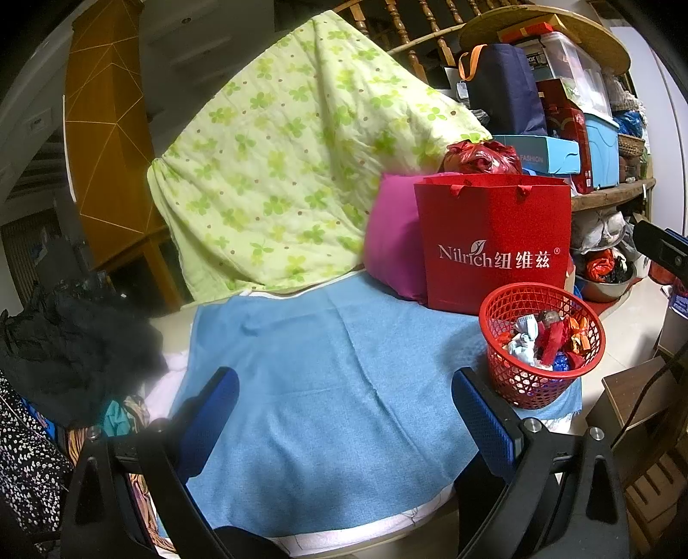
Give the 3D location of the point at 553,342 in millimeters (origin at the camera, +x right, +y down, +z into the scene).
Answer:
(319, 73, 303)

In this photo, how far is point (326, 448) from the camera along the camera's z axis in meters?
0.394

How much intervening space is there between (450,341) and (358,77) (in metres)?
1.051

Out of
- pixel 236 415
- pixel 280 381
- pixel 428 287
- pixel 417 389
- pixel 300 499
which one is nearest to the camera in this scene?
pixel 300 499

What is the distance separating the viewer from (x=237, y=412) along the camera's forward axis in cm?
51.1

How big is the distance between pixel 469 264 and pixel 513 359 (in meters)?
0.266

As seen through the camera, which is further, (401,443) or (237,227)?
(237,227)

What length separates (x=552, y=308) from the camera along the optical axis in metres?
0.401

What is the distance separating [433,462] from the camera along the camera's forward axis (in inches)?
12.77

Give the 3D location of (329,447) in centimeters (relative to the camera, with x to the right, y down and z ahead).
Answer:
(-2.4, 25.8, 39.2)

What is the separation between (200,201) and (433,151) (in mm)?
1007

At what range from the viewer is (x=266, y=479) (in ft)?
1.163

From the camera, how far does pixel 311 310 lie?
84.0 centimetres

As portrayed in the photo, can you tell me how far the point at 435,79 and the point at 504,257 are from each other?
1352mm

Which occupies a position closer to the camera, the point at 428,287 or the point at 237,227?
the point at 428,287

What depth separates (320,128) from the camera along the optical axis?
1.044 meters

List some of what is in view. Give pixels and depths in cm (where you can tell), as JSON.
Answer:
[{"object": "magenta cushion", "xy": [391, 240], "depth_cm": 72.7}, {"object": "green clover quilt", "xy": [283, 171], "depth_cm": 109.2}, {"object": "red paper bag", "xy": [494, 240], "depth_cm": 44.1}, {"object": "red mesh basket", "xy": [508, 379]}]

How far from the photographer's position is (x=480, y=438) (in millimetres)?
82
